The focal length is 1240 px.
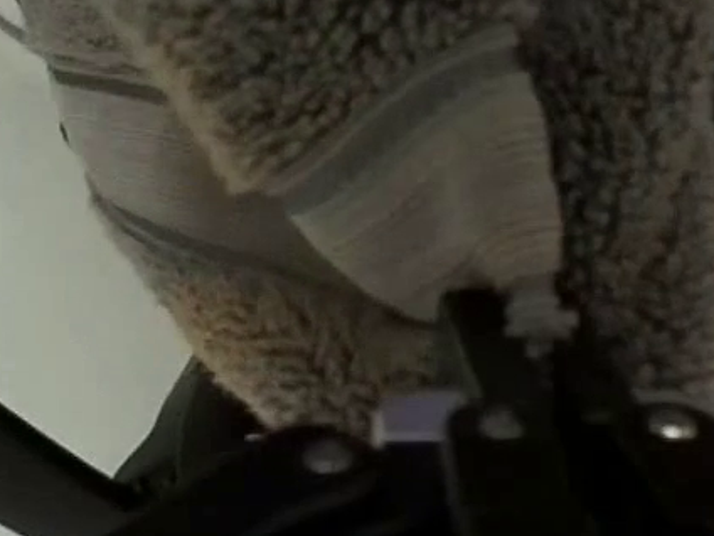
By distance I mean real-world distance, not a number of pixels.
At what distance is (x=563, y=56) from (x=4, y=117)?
1.23 meters

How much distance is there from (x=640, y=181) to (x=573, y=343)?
44 mm

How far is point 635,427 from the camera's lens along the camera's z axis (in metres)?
0.13

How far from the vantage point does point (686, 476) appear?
12.0 centimetres

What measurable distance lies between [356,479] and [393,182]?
78mm

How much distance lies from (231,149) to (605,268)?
59 millimetres

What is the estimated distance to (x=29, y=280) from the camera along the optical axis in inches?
55.99

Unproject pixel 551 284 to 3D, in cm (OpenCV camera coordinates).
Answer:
(2.9, 0.2, 18.4)

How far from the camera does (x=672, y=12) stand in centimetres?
19.0

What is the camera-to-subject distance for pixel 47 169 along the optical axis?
1.37 meters

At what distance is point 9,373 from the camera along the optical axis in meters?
1.48

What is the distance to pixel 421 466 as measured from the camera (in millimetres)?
130

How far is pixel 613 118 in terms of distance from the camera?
0.621 ft

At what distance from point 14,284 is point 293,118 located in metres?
1.30

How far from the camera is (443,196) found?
0.19 metres

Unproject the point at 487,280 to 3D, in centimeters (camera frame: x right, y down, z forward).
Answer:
(1.9, 0.2, 18.7)

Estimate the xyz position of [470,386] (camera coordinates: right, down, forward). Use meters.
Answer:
(0.013, 0.014, 0.143)
